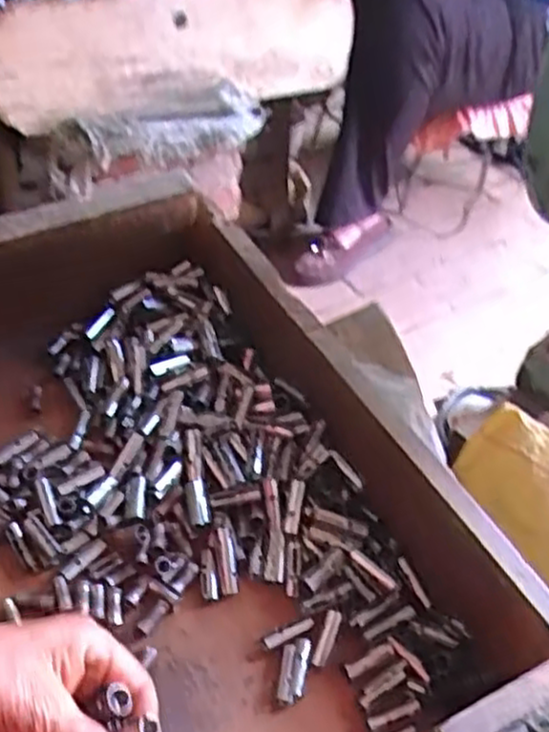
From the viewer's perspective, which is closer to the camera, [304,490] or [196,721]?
[196,721]

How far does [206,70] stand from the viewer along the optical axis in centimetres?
105.6

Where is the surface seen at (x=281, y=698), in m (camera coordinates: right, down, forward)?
(0.004, 0.206, 0.437)

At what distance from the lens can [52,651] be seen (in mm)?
316

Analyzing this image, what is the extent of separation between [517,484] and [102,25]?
2.450ft

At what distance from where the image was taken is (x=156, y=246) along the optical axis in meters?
0.61

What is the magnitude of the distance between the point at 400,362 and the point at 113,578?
0.32m

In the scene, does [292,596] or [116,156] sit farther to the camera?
[116,156]

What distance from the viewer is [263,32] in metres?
1.05

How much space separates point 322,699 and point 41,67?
0.82 m

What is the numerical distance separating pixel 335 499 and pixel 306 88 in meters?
0.77

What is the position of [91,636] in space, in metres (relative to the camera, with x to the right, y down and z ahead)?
(-0.087, 0.128, 0.328)

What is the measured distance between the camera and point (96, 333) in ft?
1.97

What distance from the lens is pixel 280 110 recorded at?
4.154ft

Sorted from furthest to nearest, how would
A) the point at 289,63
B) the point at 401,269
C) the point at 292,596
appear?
the point at 401,269, the point at 289,63, the point at 292,596

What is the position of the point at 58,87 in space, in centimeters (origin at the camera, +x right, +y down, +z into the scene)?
(-27.9, -35.1, 96.7)

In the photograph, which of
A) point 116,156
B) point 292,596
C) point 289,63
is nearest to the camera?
point 292,596

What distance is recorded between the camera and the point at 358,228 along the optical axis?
1.41 metres

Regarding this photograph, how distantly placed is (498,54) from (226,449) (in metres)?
1.07

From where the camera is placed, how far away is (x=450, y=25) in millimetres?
1227

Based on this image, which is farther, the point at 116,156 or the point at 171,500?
the point at 116,156

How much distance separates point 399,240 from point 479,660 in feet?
3.62

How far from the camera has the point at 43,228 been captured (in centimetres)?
54.7
